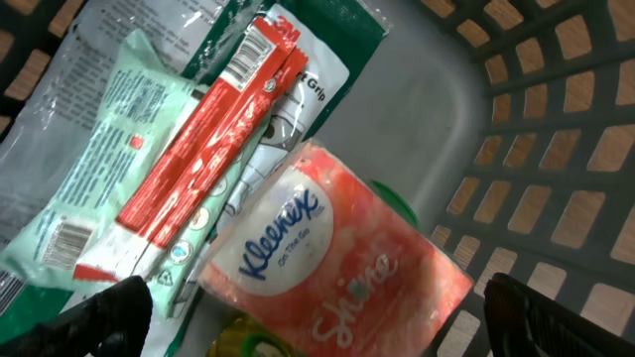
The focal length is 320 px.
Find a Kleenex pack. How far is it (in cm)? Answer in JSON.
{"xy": [337, 263], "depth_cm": 9.4}
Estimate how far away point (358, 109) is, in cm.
20.6
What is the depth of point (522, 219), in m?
0.155
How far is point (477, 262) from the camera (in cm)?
16.4
